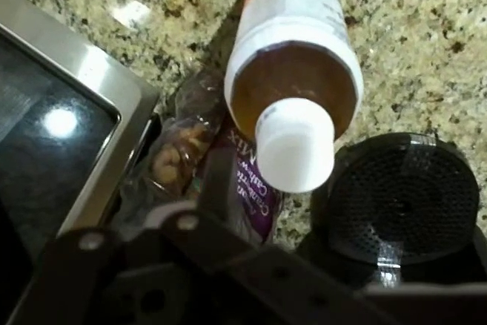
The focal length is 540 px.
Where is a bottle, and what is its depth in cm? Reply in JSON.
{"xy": [293, 86], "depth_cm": 22.8}
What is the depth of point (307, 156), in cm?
21.0
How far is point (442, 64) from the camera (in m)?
0.411
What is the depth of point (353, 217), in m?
0.435
